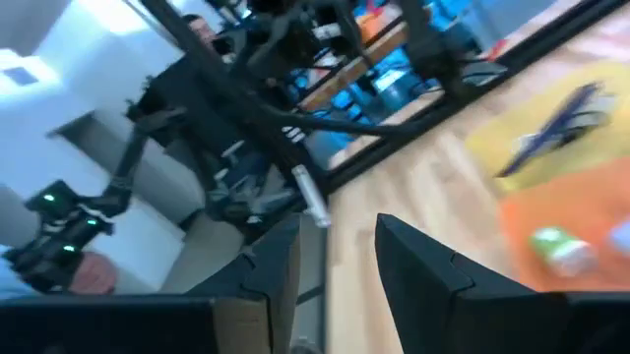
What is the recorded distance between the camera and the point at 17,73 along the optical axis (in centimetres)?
355.5

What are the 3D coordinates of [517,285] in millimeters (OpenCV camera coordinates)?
(39, 21, 61)

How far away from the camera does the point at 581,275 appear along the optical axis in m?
0.31

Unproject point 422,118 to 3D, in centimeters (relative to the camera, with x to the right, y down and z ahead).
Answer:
(24.0, -13.0, 70.7)

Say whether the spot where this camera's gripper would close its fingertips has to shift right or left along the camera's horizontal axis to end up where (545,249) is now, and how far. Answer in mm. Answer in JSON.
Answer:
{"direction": "right", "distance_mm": 221}

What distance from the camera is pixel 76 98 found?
3891 mm

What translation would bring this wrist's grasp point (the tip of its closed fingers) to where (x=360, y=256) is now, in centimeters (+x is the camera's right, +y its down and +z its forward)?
(7.0, 11.6, 43.9)

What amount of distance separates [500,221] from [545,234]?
0.285ft

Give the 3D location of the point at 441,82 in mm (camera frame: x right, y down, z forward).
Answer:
(264, -197, 662)

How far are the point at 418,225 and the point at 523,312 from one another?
486 mm

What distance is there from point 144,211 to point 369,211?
4.15 meters

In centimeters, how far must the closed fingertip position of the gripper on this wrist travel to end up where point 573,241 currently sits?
30.7

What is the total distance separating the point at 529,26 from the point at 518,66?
0.564 feet

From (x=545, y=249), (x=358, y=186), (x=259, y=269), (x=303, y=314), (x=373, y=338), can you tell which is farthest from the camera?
(x=358, y=186)

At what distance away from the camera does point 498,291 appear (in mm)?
58

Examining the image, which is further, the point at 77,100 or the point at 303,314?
the point at 77,100

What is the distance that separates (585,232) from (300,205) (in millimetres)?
592

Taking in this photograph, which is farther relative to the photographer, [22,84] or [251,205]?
[22,84]

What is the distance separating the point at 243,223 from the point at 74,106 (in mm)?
4083

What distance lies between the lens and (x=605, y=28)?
0.55 m

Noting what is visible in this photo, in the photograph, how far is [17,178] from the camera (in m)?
3.06

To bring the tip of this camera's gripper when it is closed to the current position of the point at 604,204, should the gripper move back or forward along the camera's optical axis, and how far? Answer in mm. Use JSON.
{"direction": "forward", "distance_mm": 231}

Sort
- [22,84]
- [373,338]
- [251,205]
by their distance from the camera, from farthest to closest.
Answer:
1. [22,84]
2. [251,205]
3. [373,338]

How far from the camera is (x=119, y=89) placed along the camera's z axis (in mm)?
3800

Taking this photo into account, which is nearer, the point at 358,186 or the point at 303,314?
the point at 303,314

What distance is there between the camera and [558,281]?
31.7cm

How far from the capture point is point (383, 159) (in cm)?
74.7
